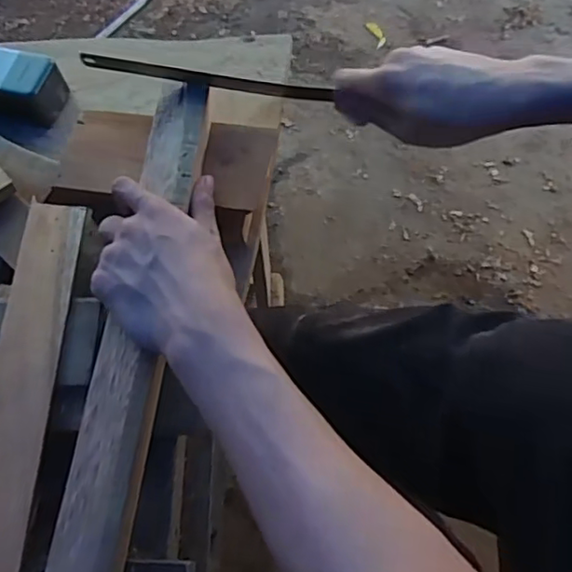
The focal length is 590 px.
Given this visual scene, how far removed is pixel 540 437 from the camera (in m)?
0.439

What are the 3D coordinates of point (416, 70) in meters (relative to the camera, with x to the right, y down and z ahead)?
(0.097, -0.161, 0.429)

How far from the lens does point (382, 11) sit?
149.9 cm

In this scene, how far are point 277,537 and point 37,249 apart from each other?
0.973 ft

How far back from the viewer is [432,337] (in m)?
0.502

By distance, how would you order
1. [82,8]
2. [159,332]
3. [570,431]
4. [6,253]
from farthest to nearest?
[82,8], [6,253], [570,431], [159,332]

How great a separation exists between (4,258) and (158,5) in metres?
1.260

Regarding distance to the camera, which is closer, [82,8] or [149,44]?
[149,44]

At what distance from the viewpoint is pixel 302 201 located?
1283 millimetres

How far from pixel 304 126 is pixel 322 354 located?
93.0 cm

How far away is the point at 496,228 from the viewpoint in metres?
1.238

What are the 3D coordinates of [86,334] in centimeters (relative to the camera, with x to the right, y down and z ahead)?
(-14.9, 3.6, 44.0)

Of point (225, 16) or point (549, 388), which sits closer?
point (549, 388)

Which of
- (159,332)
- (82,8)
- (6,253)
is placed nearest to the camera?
(159,332)

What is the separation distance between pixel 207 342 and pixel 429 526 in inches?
5.86

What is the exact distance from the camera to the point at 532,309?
3.838ft

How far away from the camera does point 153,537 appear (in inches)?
16.16

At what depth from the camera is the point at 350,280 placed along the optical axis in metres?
1.206

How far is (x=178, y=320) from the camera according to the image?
36.1 cm

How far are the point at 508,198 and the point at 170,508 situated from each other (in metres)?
1.061

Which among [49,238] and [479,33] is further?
[479,33]

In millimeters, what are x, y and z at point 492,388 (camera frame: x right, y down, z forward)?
(154, 76, 460)

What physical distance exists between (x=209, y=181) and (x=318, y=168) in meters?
0.875
